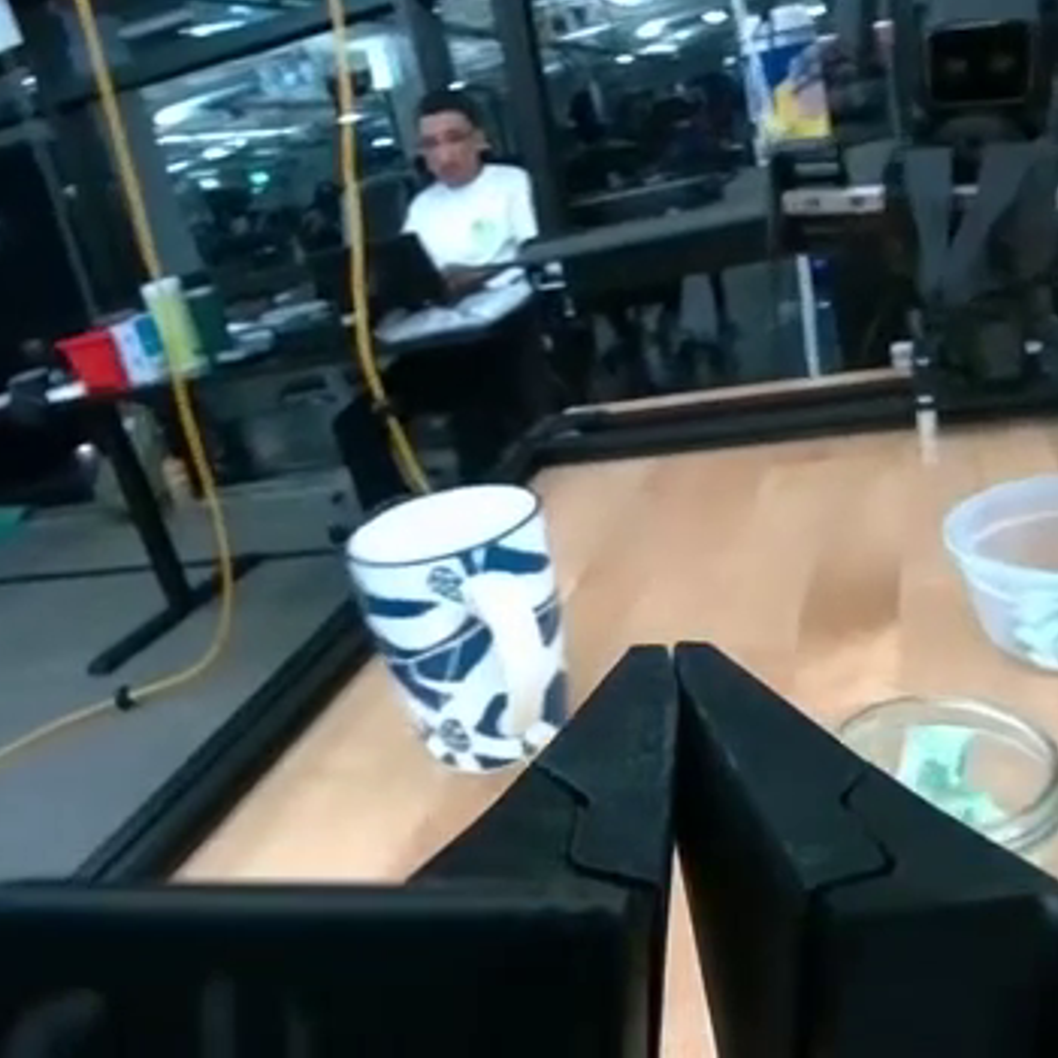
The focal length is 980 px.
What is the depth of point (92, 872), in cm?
38.8
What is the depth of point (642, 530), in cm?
64.2
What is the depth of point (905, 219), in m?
0.418
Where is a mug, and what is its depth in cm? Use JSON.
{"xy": [448, 563], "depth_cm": 37.6}
